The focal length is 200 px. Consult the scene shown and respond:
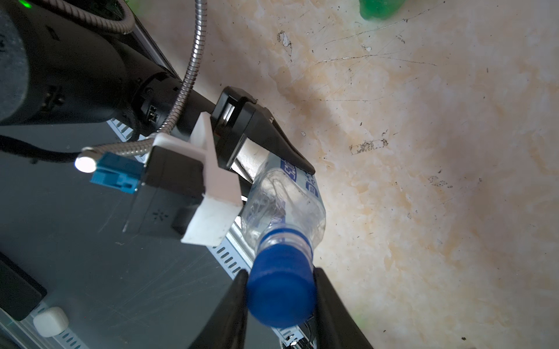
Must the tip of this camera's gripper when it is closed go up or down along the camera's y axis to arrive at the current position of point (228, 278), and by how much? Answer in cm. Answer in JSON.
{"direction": "down", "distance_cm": 13.1}

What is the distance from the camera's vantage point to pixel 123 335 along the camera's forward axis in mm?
389

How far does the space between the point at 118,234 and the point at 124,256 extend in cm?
4.1

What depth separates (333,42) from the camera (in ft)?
0.91

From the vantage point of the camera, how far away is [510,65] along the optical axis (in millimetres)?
275

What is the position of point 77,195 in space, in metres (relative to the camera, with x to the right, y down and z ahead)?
(-0.354, 0.038, 0.337)

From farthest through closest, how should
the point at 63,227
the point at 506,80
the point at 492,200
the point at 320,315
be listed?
the point at 63,227, the point at 492,200, the point at 506,80, the point at 320,315

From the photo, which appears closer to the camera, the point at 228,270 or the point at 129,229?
the point at 129,229

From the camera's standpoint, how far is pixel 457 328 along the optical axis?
35.6 cm

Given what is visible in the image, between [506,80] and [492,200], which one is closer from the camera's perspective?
[506,80]

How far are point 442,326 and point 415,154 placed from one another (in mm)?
306

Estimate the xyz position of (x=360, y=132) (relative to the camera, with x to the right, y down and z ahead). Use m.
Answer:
(0.121, -0.056, 0.300)

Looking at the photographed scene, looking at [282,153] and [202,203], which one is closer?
[202,203]

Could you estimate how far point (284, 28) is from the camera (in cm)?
27.8

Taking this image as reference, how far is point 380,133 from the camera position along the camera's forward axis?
299 mm

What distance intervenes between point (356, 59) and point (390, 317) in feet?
1.37

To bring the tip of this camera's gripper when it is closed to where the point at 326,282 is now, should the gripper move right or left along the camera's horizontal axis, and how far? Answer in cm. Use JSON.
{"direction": "right", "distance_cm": 1.9}

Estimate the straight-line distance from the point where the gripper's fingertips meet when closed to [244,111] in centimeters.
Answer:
11.6

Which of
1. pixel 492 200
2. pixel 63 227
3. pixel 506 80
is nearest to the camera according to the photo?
pixel 506 80

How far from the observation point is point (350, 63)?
0.28m

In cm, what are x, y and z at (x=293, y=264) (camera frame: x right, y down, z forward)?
(0.5, 3.5, 7.8)

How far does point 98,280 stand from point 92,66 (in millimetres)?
416

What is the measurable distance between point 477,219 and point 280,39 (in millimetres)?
409

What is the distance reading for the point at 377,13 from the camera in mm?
254

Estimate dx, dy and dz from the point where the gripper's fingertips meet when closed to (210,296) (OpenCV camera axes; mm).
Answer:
(-134, 167, 269)

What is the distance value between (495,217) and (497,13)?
0.28 m

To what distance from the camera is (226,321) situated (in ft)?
0.21
